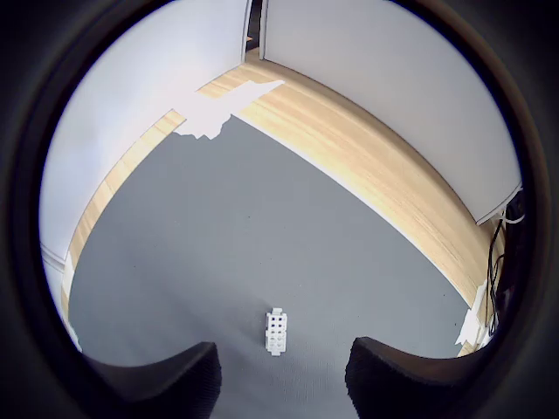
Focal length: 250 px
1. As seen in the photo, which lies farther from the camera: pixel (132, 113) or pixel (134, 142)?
pixel (134, 142)
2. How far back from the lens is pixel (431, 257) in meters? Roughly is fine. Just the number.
0.17
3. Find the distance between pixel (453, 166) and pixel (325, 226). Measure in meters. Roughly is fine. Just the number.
0.15
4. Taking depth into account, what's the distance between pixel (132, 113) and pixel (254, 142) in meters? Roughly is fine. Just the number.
0.13
